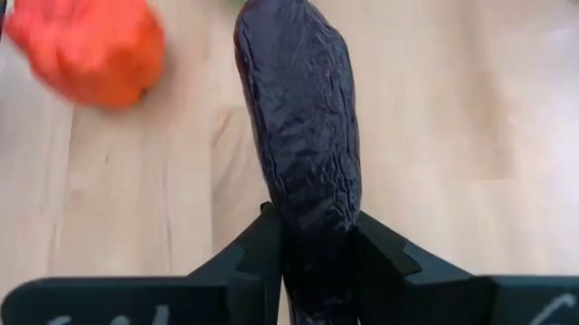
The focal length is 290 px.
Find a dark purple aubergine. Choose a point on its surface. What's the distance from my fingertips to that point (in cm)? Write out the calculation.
Where the fingertips would meet: at (315, 214), depth: about 10.9 cm
Dark purple aubergine: at (303, 135), depth: about 8.2 cm
Ahead = object depth - fingertip depth = 8.2 - 10.9 = -2.7 cm
Right of the fingertips: about -0.6 cm
Down from the fingertips: about -2.7 cm
Distance = sqrt(ahead^2 + right^2 + down^2) = sqrt((-2.7)^2 + (-0.6)^2 + (-2.7)^2) = 3.9 cm
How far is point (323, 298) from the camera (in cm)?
8.8
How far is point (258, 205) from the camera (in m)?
0.18
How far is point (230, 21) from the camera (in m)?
0.21
